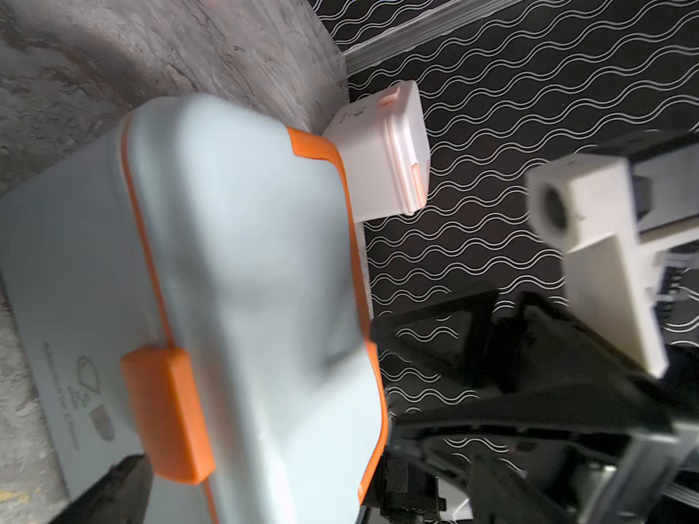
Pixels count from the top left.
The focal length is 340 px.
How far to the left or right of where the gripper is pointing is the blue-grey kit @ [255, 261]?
left by 2.3 cm
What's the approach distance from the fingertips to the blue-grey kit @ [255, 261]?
6.6 cm
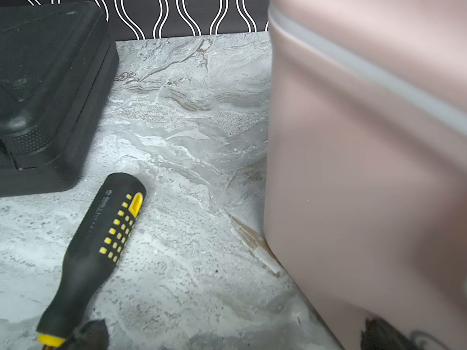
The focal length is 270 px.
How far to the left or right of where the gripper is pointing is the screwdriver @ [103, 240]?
left by 7.6 cm
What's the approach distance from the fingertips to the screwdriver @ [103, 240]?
6.2 cm
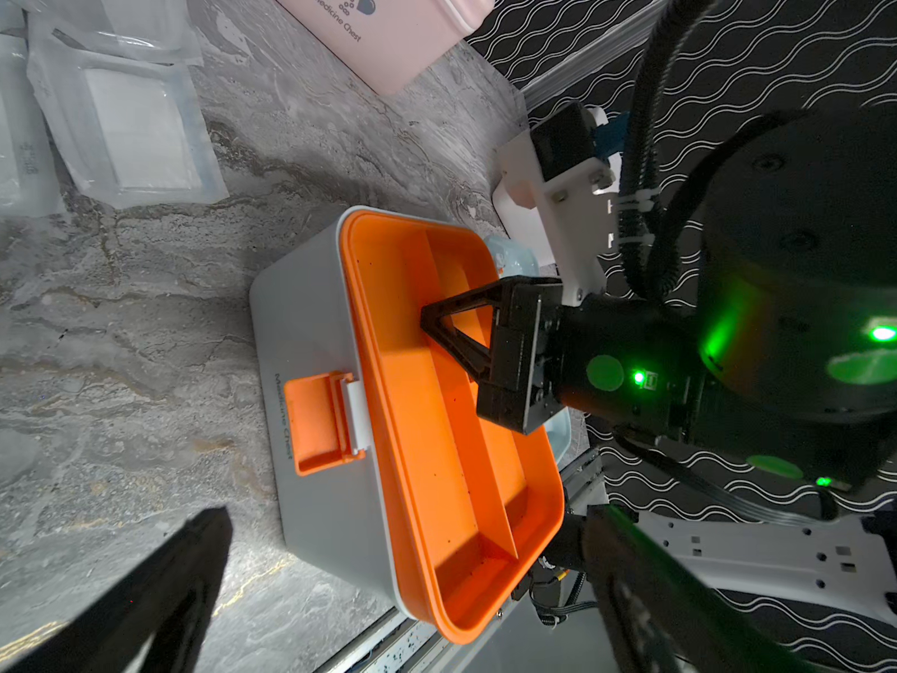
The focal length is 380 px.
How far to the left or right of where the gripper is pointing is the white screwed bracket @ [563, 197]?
right by 8.1 cm
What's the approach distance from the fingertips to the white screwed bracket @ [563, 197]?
14.3 cm
